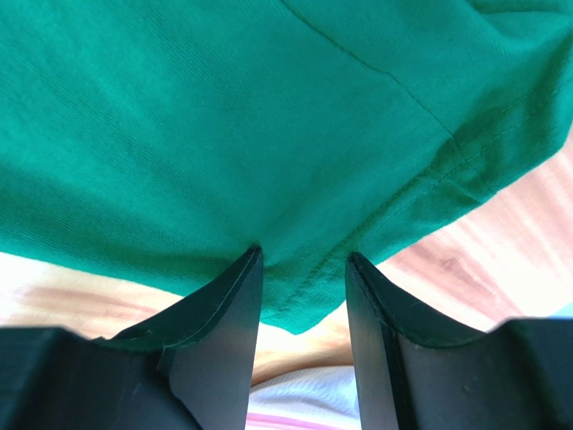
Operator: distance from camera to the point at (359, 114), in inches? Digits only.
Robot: 4.9
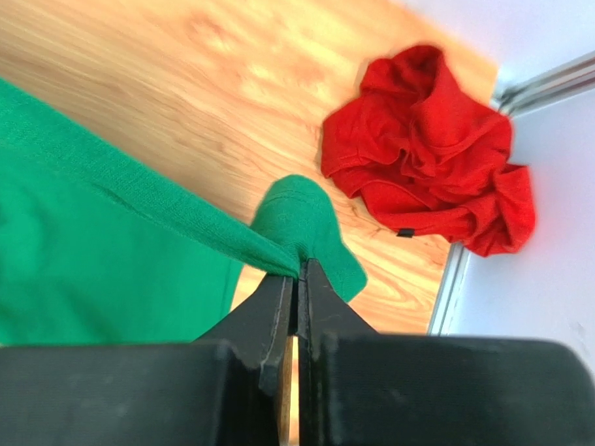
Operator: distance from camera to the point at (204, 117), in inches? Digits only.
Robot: 16.7
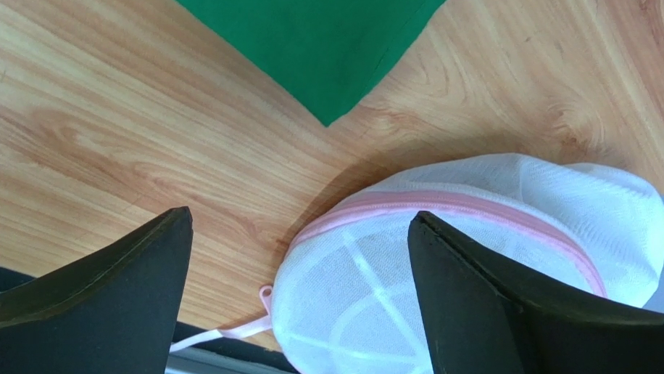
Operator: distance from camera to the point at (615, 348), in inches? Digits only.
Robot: 2.1
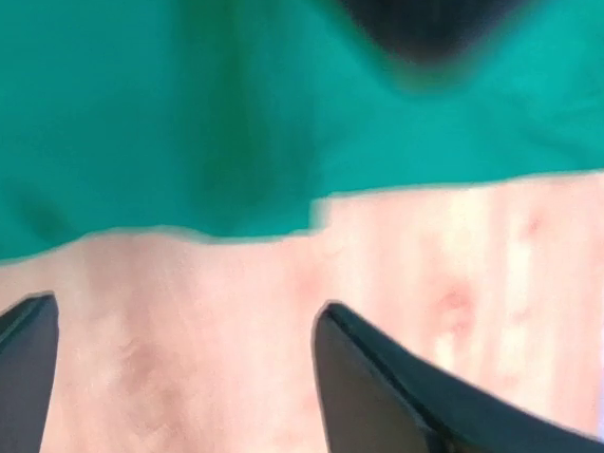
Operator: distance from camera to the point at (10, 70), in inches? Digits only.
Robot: 8.0
